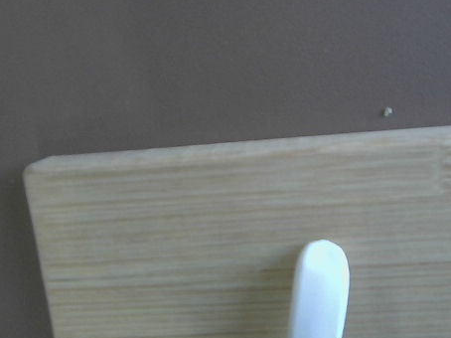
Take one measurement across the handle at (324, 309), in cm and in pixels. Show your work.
Actual size ≈ 1.7 cm
Edges: (291, 307), (346, 311)
Size in pixels = √((346 - 291)² + (311 - 307)²) = 55 px
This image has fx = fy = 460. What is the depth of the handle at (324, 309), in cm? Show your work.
Depth = focal length × actual size / size in pixels = 460 × 1.7 / 55 = 14.2 cm
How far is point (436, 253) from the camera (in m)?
0.149
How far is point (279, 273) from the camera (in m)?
0.153
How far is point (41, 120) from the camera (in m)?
0.167
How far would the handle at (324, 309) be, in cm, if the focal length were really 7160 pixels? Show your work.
Depth = focal length × actual size / size in pixels = 7160 × 1.7 / 55 = 221.3 cm
